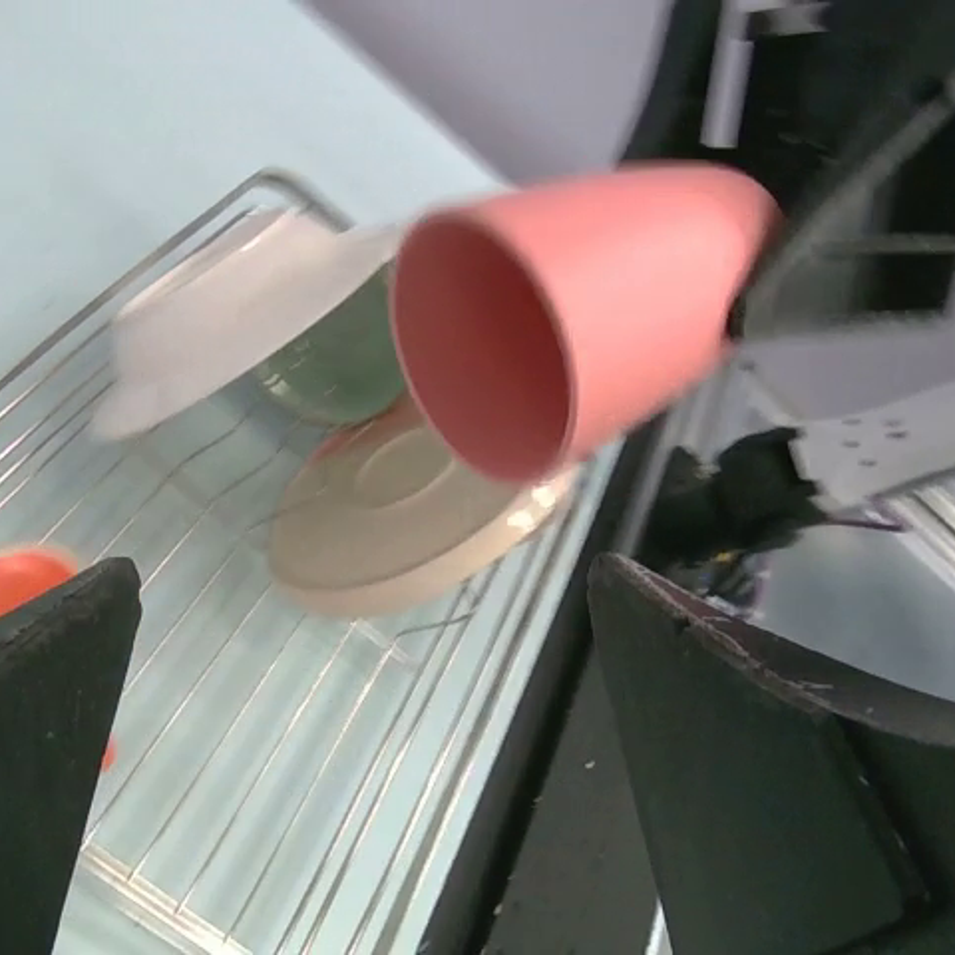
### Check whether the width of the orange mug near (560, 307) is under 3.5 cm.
no

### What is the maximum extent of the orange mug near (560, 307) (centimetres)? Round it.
10

